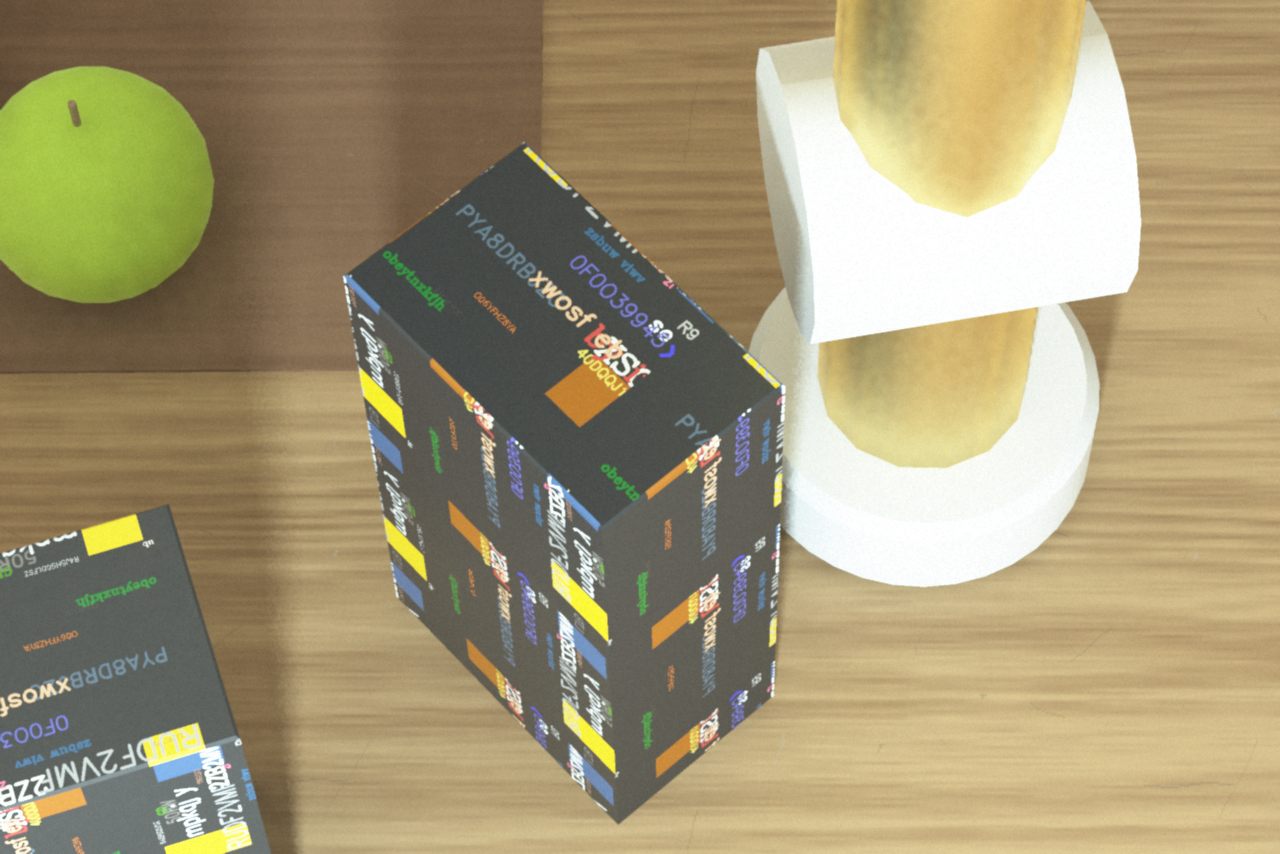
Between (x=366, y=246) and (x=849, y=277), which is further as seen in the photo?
(x=366, y=246)

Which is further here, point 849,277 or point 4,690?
point 849,277

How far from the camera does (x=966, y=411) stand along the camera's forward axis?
99.7 centimetres

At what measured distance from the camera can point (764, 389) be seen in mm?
872

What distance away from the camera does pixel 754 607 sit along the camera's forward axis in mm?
965

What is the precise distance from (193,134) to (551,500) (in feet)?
0.812

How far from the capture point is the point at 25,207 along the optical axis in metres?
1.045

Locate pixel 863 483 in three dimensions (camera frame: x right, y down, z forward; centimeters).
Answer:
(6.3, 1.6, 102.0)

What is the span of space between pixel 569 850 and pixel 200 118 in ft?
0.894

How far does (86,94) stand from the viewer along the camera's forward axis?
1.053 meters

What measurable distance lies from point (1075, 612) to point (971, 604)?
3.0cm

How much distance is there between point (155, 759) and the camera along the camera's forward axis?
0.842 metres

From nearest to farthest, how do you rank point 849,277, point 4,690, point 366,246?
point 4,690 < point 849,277 < point 366,246

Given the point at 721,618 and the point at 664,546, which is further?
the point at 721,618

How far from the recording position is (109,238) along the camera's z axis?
3.433ft

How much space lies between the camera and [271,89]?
1131 millimetres

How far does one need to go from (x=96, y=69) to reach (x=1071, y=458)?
1.010ft

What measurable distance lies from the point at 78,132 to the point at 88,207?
2.2cm

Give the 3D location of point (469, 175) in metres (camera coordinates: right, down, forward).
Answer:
(-0.053, -0.077, 1.114)

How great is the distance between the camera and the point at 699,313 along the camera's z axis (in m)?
0.883

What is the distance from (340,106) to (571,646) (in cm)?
26.0

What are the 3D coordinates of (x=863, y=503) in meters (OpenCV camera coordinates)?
(0.063, 0.022, 1.017)

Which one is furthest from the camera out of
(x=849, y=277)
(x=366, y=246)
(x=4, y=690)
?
(x=366, y=246)
